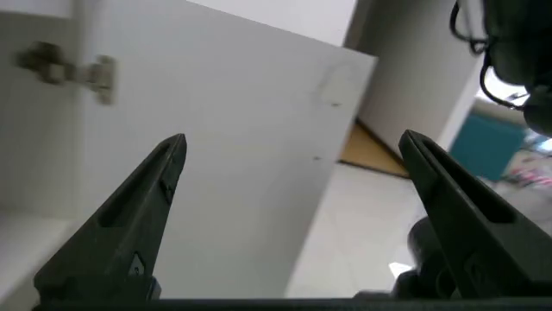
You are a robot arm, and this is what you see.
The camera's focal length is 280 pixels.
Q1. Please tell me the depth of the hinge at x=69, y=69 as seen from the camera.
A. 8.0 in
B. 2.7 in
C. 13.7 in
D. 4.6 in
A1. C.

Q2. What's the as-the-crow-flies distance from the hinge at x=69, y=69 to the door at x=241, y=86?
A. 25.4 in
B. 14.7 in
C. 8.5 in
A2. C.

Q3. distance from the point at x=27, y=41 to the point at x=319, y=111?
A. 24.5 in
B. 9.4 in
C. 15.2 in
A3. C.

